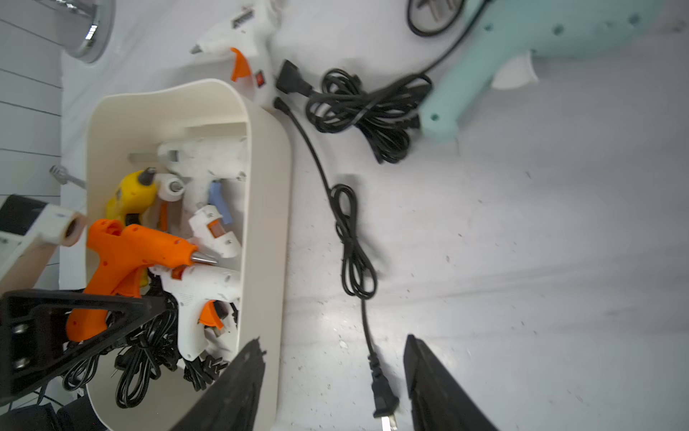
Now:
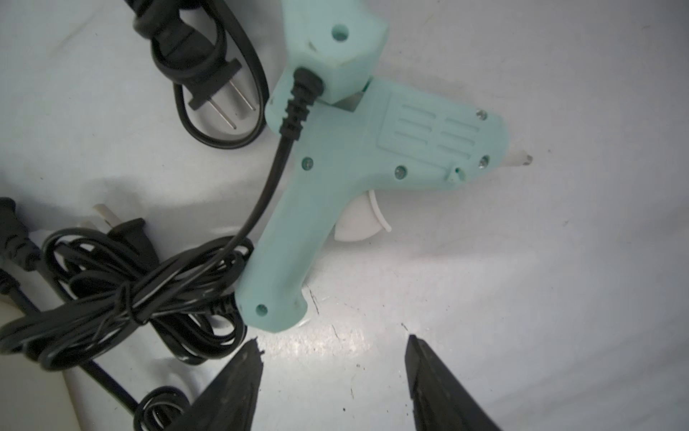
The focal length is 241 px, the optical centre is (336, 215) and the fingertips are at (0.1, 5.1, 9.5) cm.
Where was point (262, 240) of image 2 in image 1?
[444, 77]
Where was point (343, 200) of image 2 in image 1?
[509, 52]
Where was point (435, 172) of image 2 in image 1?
[589, 27]
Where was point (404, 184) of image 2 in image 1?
[560, 41]
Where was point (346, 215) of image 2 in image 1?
[505, 69]
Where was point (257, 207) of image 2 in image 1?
[442, 54]
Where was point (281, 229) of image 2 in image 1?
[460, 68]
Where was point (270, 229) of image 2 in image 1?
[450, 73]
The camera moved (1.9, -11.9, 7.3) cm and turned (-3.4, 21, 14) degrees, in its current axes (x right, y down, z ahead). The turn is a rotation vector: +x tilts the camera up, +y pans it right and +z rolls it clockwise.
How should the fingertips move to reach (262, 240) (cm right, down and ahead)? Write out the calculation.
Same point in image 1: (444, 77)
Lens distortion: small, but non-square pixels can throw off triangulation
Depth by eye ≈ 10.3 cm
Right of the camera = (x − centre x) × depth / focal length = (262 − 336) × 10.3 / 241 = -3.2 cm
Down from the camera = (y − centre y) × depth / focal length = (240 − 215) × 10.3 / 241 = 1.1 cm
Offset = (right, down, depth) − fingertips = (-3.2, 1.1, 10.3) − (0.1, 5.1, 9.5) = (-3.3, -4.0, 0.8) cm
If I closed now, would that point be between the fingertips? no
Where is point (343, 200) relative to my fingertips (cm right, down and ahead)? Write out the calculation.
Same point in image 1: (509, 52)
Lens distortion: small, but non-square pixels can throw off triangulation
Depth by eye ≈ 10.2 cm
Right of the camera = (x − centre x) × depth / focal length = (343 − 336) × 10.2 / 241 = 0.3 cm
Down from the camera = (y − centre y) × depth / focal length = (200 − 215) × 10.2 / 241 = -0.6 cm
Offset = (right, down, depth) − fingertips = (0.3, -0.6, 10.2) − (0.1, 5.1, 9.5) = (0.2, -5.7, 0.7) cm
If I closed now, would that point be between the fingertips? no
